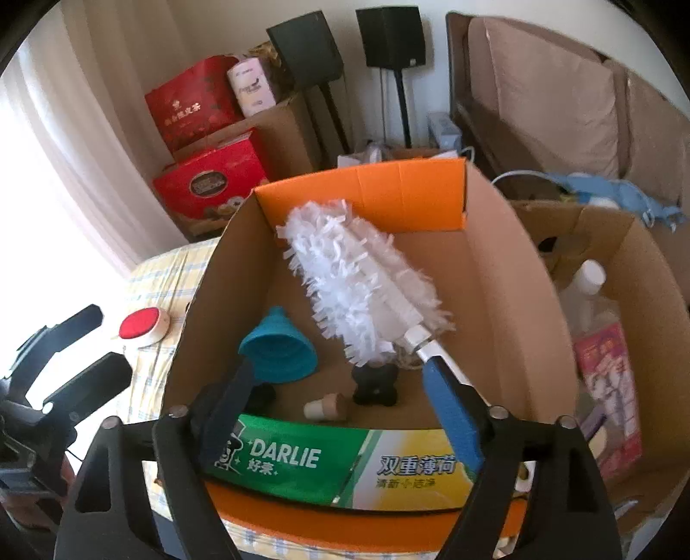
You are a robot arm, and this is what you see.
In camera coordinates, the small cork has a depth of 19 cm.
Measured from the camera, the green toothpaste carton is 14 cm away.
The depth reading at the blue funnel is 23 cm.
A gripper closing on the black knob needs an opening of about 3 cm.
